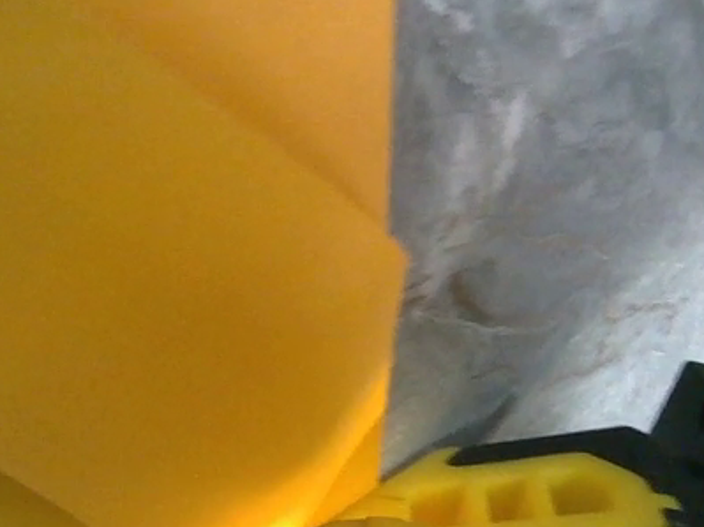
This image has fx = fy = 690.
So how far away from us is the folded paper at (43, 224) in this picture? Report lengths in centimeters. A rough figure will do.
6 centimeters
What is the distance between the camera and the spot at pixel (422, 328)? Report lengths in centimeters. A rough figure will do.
12 centimeters
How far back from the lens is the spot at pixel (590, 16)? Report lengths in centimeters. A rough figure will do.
12 centimeters
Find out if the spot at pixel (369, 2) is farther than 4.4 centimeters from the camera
yes
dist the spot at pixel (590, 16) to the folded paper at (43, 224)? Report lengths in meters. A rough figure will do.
0.09 meters
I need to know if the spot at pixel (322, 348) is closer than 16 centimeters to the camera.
yes
